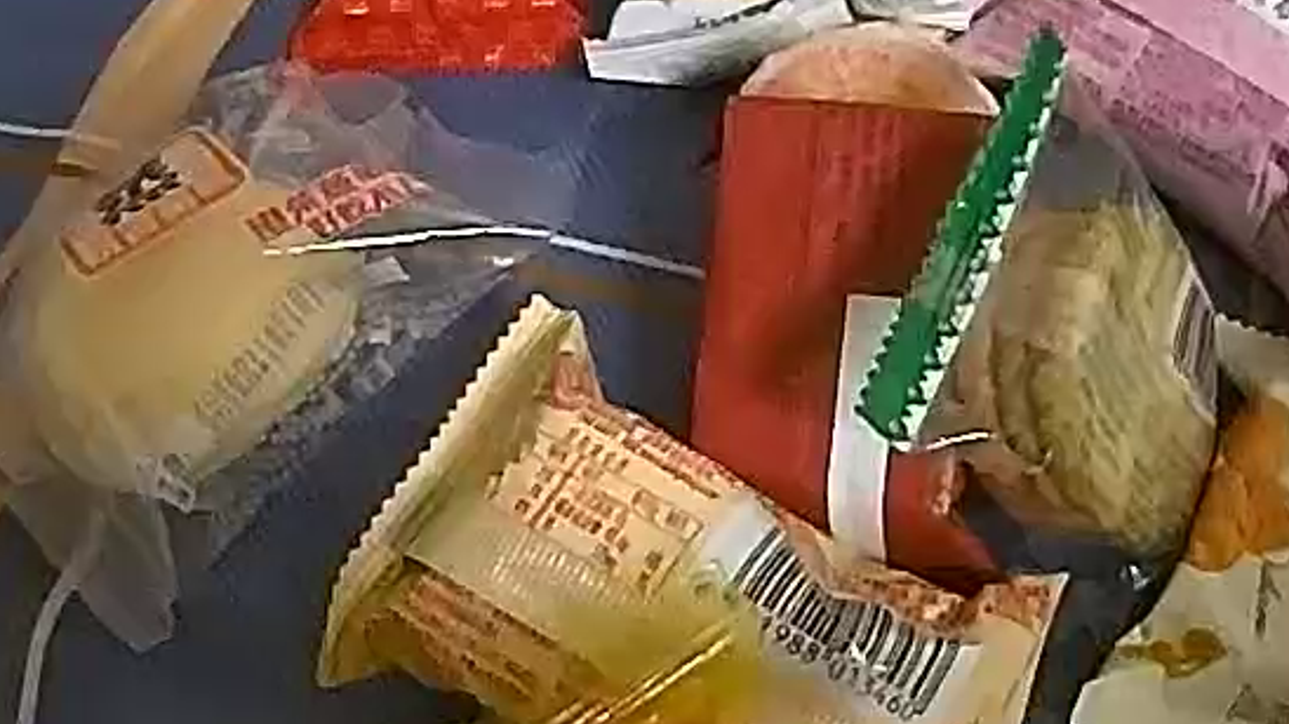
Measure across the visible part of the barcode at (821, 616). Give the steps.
Physical span ≈ 3.1 cm
Opposite edges: (741, 566), (942, 692)
Span in the image = √((942 − 741)² + (692 − 566)²) = 237 px
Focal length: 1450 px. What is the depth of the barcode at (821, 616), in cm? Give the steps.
Depth = focal length × physical span / span in the image = 1450 × 3.1 / 237 = 19.0 cm
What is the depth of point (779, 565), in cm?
18.9
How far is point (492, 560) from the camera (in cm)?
19.0
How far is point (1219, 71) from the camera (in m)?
0.228
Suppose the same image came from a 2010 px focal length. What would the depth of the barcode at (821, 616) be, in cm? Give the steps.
Depth = focal length × physical span / span in the image = 2010 × 3.1 / 237 = 26.3 cm
